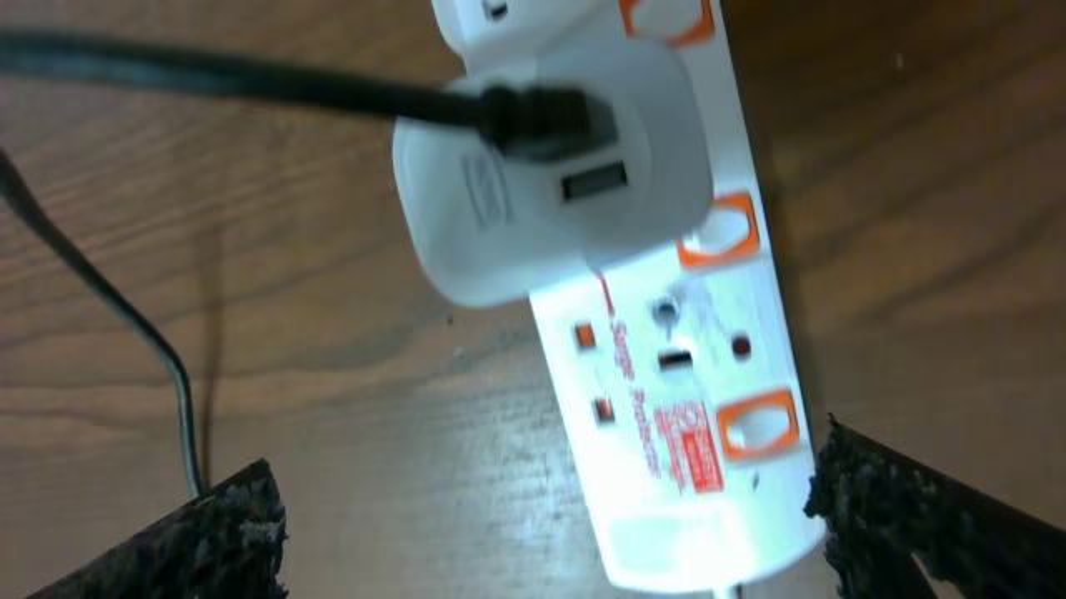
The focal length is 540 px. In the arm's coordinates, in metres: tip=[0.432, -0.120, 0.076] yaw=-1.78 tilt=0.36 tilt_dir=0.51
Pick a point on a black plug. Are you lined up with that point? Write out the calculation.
Black plug: pixel (545, 123)
Where the gripper would land: (580, 387)
Error right in the picture ≈ 0.004 m
Error up in the picture ≈ 0.061 m
Picture right, in the arm's axes = (cos(yaw), sin(yaw)) = (cos(-1.78), sin(-1.78)) = (-0.208, -0.978)
Picture up, in the arm's axes = (-sin(yaw), cos(yaw)) = (0.978, -0.208)
Move = error right * picture right + error up * picture up = 0.004 * (-0.208, -0.978) + 0.061 * (0.978, -0.208) = (0.059, -0.017) m
Target = tip + move = (0.432, -0.120) + (0.059, -0.017) = (0.491, -0.137) m
Distance to move = sqrt(0.059^2 + (-0.017)^2) = 0.061 m
Lined up (within 0.02 m)? 0.061 >= 0.02, so no
